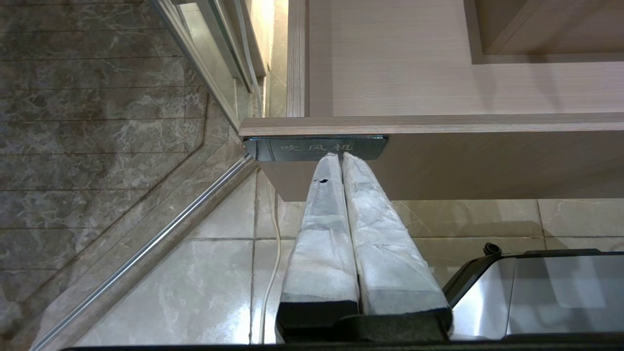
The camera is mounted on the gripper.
Input: Along the viewing direction, how far away is the dark label plate at (316, 147)? Use a full sentence.
Output: The scene depth at the dark label plate at (316, 147) is 228 millimeters.
Input: Along the viewing direction, how far away is the point at (111, 320)? Use a full sentence.
Output: The scene depth at the point at (111, 320) is 594 millimeters.
Input: Along the viewing direction, how far away is the point at (488, 178)? Use a full sentence.
Output: The scene depth at the point at (488, 178) is 313 millimeters.
Input: Along the viewing direction, how far away is the point at (236, 28)? Use a full sentence.
Output: The scene depth at the point at (236, 28) is 528 millimeters.
Input: Along the viewing direction, how far away is the point at (151, 147)? Use a full sentence.
Output: The scene depth at the point at (151, 147) is 662 millimeters.
Input: Along the viewing direction, how far away is the point at (208, 259)? Use a full sentence.
Output: The scene depth at the point at (208, 259) is 616 millimeters.
